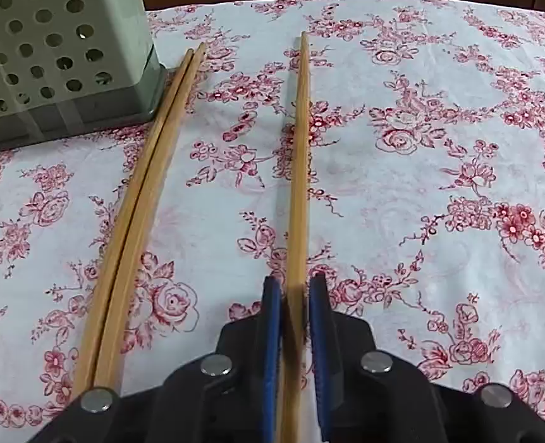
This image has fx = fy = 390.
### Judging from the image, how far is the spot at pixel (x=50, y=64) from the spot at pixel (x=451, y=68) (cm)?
23.2 centimeters

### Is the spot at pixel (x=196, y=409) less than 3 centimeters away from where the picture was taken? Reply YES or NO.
NO

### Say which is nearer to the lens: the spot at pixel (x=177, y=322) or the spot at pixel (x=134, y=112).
the spot at pixel (x=177, y=322)

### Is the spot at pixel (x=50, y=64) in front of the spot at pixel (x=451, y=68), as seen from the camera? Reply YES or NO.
YES

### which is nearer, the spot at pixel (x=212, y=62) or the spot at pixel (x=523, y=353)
the spot at pixel (x=523, y=353)

